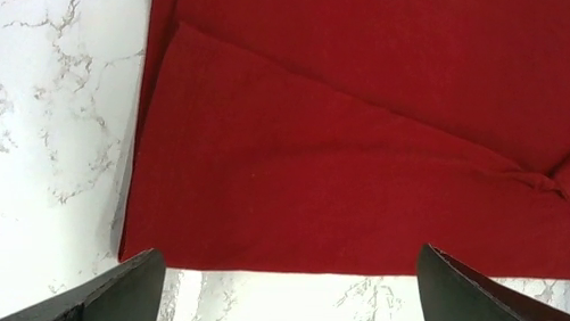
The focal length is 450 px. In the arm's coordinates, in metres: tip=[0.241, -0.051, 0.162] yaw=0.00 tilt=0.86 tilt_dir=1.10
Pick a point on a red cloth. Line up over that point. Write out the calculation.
Red cloth: pixel (373, 93)
Where the gripper would land: (180, 203)
Offset right in the image ≈ 0.150 m
Offset up in the image ≈ 0.074 m
Image right, in the arm's axes = (cos(yaw), sin(yaw)) = (cos(0.00), sin(0.00)) = (1.000, 0.000)
Image up, in the arm's axes = (-sin(yaw), cos(yaw)) = (0.000, 1.000)
Move = offset right × image right + offset up × image up = 0.150 × (1.000, 0.000) + 0.074 × (0.000, 1.000) = (0.150, 0.074) m
Target = tip + move = (0.241, -0.051) + (0.150, 0.074) = (0.391, 0.023) m
Length of the move = √(0.150² + 0.074²) = 0.167 m
Already lined up (within 0.02 m)? 0.167 ≥ 0.02, so no
